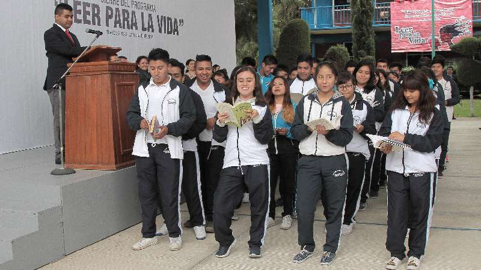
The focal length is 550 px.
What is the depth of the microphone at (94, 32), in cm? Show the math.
Edge pixels: (86, 30), (102, 34)
Physical size parallel to the image plane ≈ 16.2 cm
Size in the image = √((102 − 86)² + (34 − 30)²) = 16 px
Depth = focal length × physical size ÷ size in the image = 550 × 16.2 ÷ 16 = 556.9 cm
